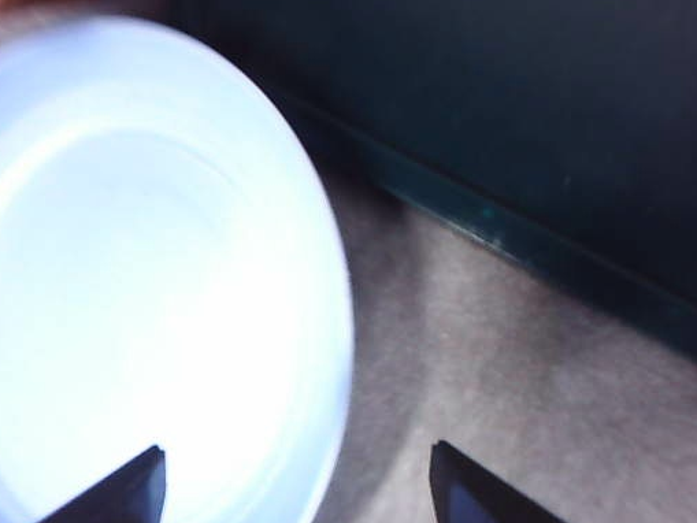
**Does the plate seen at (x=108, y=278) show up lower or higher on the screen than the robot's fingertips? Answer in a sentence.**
In the 2D image, the plate seen at (x=108, y=278) appears higher than the robot's fingertips.

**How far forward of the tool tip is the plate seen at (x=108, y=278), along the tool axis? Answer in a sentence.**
Projected onto the approach axis, the distance from the fingertips to the plate seen at (x=108, y=278) comes to 10.5 centimeters.

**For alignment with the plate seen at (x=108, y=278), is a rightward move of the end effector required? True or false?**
False.

